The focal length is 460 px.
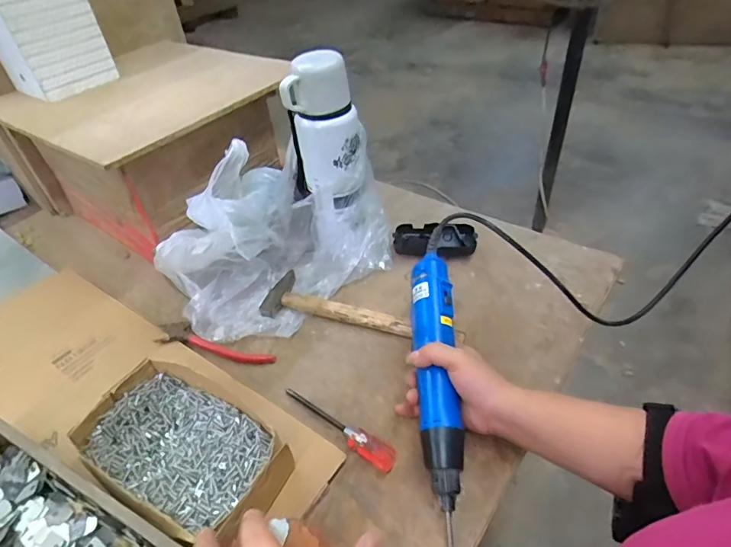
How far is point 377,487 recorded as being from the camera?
0.408 meters

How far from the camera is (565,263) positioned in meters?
0.597

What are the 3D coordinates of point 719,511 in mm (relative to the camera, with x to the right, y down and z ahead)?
(168, 113, 217)

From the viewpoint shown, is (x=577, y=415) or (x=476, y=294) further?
(x=476, y=294)

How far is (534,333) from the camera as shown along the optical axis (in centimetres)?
51.8

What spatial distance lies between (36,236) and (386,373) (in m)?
0.615

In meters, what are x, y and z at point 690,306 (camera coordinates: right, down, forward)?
(1.009, 0.103, 1.423)

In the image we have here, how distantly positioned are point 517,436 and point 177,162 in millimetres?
487

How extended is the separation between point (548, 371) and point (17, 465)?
0.514m

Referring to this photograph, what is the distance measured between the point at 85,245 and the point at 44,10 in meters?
0.310

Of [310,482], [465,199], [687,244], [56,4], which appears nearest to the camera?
[310,482]

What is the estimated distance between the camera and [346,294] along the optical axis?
0.588 m

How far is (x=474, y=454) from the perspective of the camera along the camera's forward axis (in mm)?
424

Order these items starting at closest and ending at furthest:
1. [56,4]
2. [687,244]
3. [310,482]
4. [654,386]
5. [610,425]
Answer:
1. [610,425]
2. [310,482]
3. [56,4]
4. [654,386]
5. [687,244]

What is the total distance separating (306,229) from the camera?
24.13 inches

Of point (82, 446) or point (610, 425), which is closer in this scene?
point (610, 425)

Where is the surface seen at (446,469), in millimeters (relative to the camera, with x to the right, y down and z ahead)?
(68, 166, 386)

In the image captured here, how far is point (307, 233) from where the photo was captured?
615 millimetres

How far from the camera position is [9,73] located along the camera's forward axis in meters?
0.631

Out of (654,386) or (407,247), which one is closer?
(407,247)

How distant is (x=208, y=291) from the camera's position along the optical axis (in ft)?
1.740

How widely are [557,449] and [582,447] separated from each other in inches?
0.79

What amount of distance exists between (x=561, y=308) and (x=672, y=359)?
101.5 cm
